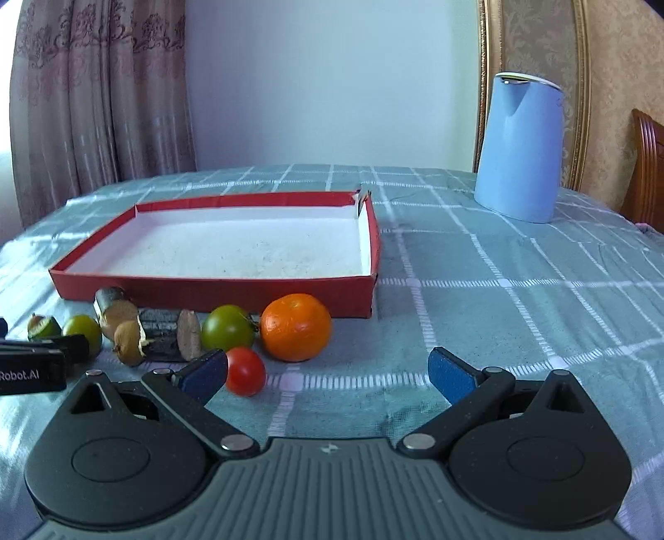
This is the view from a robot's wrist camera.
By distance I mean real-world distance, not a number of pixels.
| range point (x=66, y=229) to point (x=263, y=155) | 0.951 m |
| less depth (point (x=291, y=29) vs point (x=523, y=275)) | Point (x=523, y=275) |
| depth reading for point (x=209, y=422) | 0.062 m |
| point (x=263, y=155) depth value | 1.232 m |
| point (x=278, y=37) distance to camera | 0.945 m |
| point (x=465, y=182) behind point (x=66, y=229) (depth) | 0.173 m |
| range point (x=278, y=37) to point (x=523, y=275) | 1.226 m |
